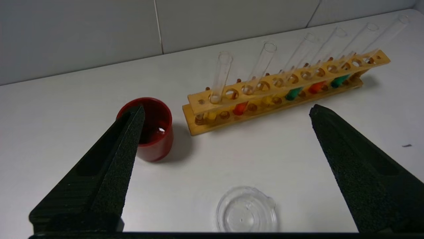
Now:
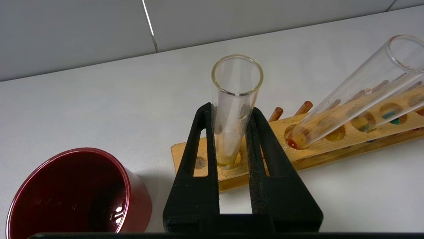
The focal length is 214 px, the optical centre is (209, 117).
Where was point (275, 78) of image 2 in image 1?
[239, 68]
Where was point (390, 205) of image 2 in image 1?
[300, 131]
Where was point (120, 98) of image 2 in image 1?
[143, 82]
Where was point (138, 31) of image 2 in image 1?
[155, 39]
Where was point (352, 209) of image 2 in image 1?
[281, 134]
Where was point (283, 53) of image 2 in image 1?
[244, 53]
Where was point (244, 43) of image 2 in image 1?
[219, 47]
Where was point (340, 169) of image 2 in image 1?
[275, 115]
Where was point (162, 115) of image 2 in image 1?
[172, 91]
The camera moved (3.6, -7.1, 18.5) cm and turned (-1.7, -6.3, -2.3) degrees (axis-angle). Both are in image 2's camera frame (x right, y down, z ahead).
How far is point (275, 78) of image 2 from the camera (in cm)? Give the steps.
In image 1: (239, 68)
Lens distortion: small
With the camera's turn undone = (239, 68) rotated by (1.7, 6.3, 2.3) degrees = (266, 62)
Shift in y = 62 - 78 = -16 px
Pixels from centre = 62 - 117 = -55 px
Depth = (focal length · move down - pixels from centre · move ahead) / shift = (214 · (-7.1) - (-55) · 18.5) / (-16) = (-1519.4 - (-1017.5)) / (-16) = -501.9 / (-16) = 31.4 cm
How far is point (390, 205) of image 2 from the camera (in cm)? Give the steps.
In image 1: (300, 131)
Lens distortion: small
With the camera's turn undone = (300, 131) rotated by (1.7, 6.3, 2.3) degrees = (329, 130)
Shift in y = 130 - 205 = -75 px
Pixels from centre = 130 - 117 = 13 px
Depth = (focal length · move down - pixels from centre · move ahead) / shift = (214 · (-7.1) - 13 · 18.5) / (-75) = (-1519.4 - 240.5) / (-75) = -1759.9 / (-75) = 23.5 cm
